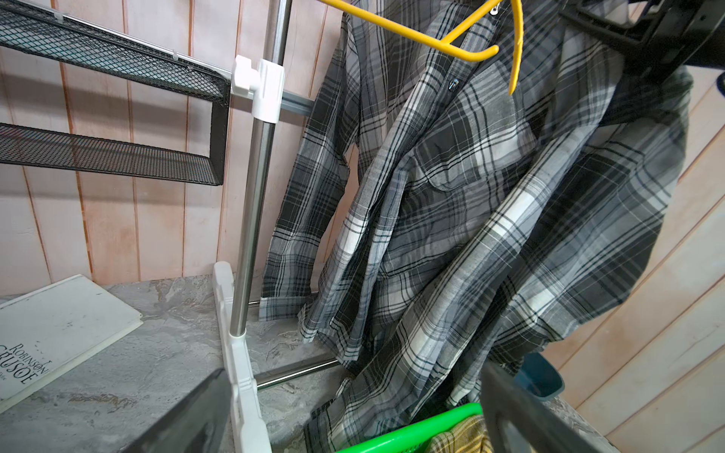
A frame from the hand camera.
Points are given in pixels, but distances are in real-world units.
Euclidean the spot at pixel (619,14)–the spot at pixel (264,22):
17.8 inches.
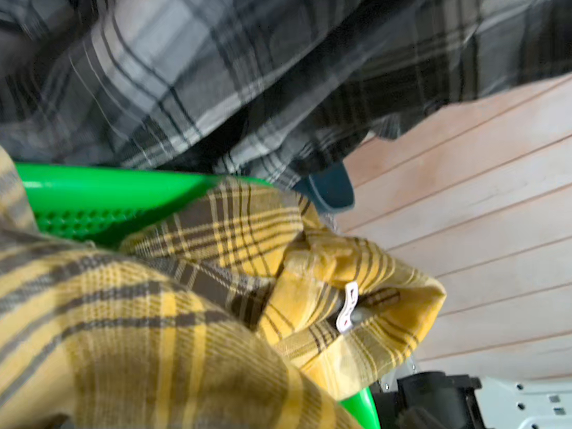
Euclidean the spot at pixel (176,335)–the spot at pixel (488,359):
29.8 inches.
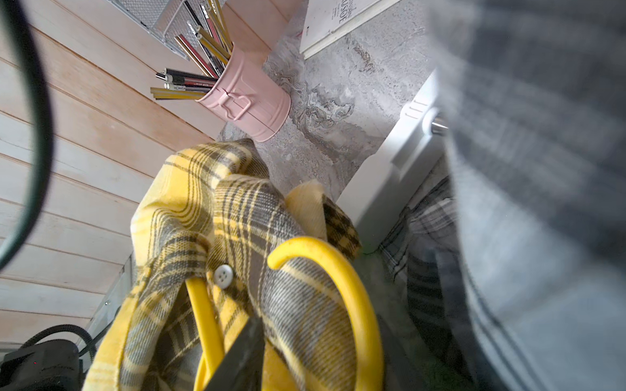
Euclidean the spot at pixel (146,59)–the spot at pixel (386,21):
17.6 inches.
